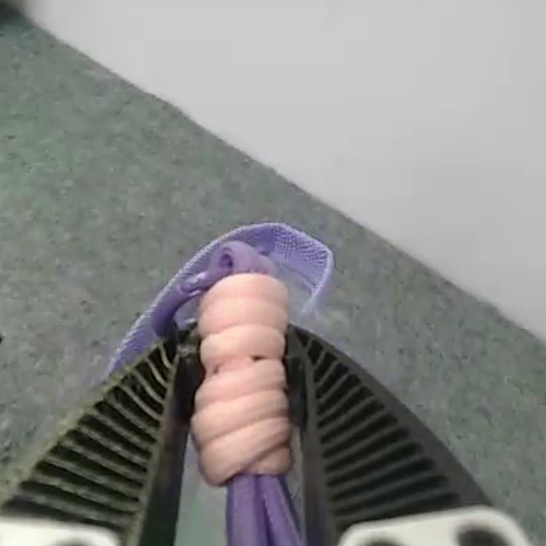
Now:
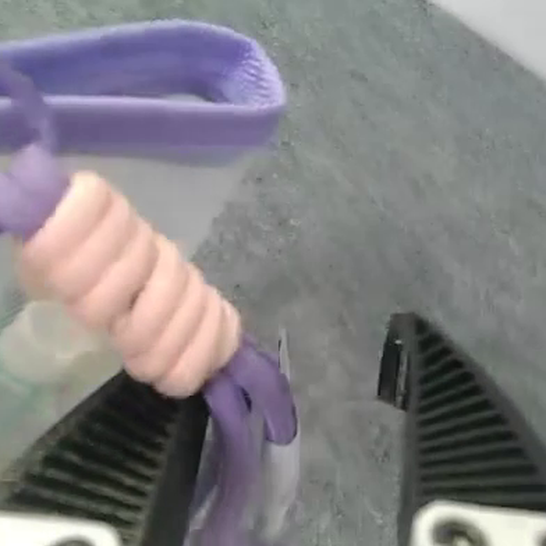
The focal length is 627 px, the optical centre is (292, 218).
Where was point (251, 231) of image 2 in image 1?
hidden
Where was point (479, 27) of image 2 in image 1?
[407, 246]
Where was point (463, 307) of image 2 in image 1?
hidden
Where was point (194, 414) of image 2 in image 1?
on the gripper
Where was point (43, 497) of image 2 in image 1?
on the gripper
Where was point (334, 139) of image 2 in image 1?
hidden
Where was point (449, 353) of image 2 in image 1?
on the gripper
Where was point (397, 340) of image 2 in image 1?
on the gripper
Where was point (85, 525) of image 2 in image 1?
on the gripper
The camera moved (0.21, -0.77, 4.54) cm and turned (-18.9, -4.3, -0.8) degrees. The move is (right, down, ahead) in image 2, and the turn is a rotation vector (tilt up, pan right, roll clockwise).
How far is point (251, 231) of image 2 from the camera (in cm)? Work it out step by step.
In image 1: hidden, so can't triangulate
Estimated depth ≈ 35.0 cm
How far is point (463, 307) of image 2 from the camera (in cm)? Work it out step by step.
In image 1: hidden, so can't triangulate
Estimated depth ≈ 36.1 cm
